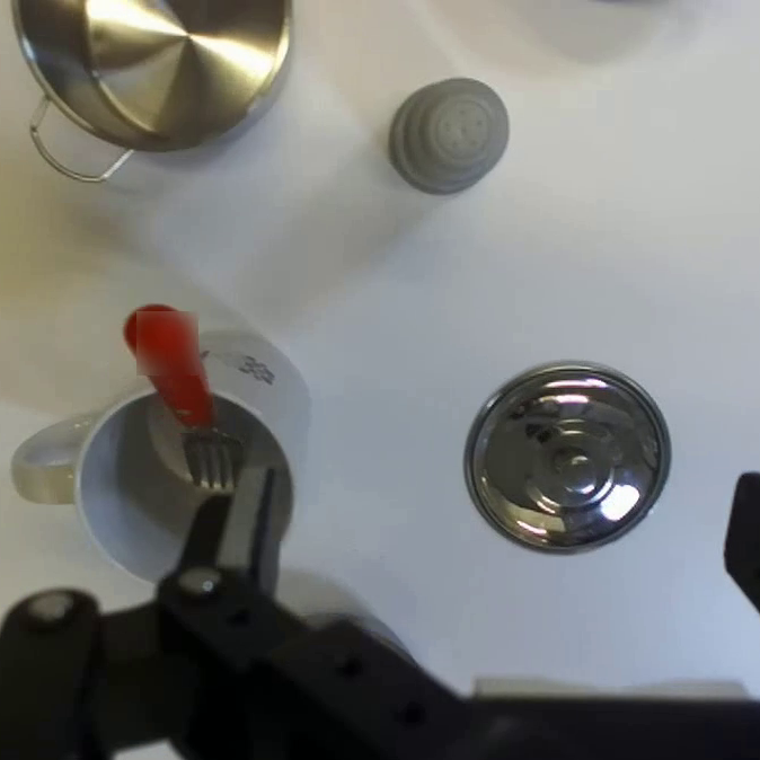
Question: For a two-finger grasp, how wide is the lid located at column 570, row 456?
Answer: 9.7 centimetres

Question: Is the fork located at column 190, row 397 or the shaker located at column 452, row 137 the nearer one?
Answer: the fork

Question: Depth reading at the lid located at column 570, row 456?
Answer: 39.4 centimetres

